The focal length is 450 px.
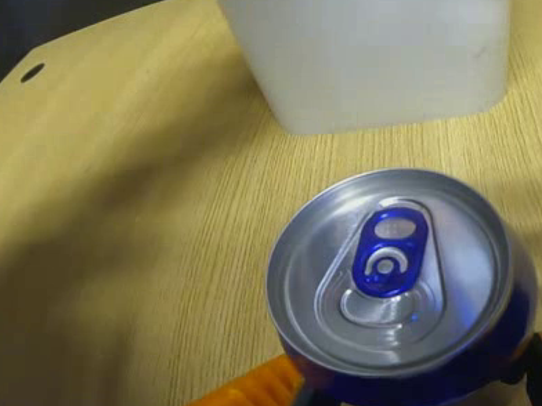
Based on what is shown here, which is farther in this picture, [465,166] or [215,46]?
[215,46]

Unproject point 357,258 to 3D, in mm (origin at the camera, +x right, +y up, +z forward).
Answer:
(20, -15, 102)

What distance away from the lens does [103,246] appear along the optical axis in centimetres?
29.3

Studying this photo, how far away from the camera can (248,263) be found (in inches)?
9.47

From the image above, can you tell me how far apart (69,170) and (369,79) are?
281 millimetres

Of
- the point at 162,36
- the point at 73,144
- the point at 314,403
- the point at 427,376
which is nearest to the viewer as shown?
the point at 427,376

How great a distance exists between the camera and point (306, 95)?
25.8cm

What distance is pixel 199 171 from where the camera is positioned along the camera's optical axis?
301 mm

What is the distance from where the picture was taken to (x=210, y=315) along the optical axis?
0.229 m

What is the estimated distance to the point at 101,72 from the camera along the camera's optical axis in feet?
1.590

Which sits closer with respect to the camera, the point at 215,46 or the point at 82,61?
the point at 215,46

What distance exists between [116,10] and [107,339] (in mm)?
549

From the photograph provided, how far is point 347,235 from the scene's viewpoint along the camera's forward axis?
10.6 centimetres

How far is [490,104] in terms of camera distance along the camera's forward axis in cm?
24.0

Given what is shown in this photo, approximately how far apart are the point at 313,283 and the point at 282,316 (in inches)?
0.47

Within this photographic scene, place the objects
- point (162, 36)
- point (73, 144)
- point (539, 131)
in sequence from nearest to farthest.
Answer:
1. point (539, 131)
2. point (73, 144)
3. point (162, 36)

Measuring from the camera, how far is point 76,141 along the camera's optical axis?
40.1 centimetres

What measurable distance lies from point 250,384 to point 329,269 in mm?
53

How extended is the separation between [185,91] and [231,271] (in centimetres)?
21.1

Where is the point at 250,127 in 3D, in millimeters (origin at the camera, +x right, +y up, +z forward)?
(-16, 59, 312)

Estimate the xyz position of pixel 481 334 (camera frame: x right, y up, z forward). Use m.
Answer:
(0.042, -0.033, 0.082)

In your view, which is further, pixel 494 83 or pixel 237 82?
pixel 237 82

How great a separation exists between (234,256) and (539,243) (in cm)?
16.1
